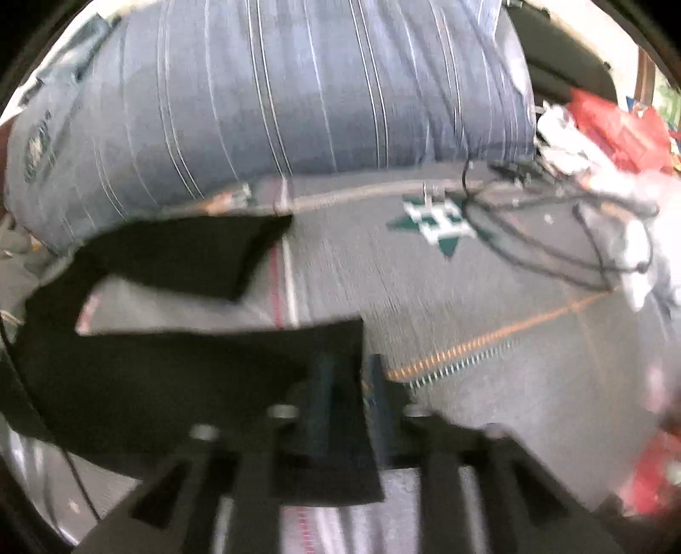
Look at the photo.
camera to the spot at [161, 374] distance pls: 130 millimeters.
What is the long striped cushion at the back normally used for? It is normally used for leaning on or resting against.
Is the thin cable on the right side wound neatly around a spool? No, it lies in loose loops.
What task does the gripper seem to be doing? Handling or folding black cloth
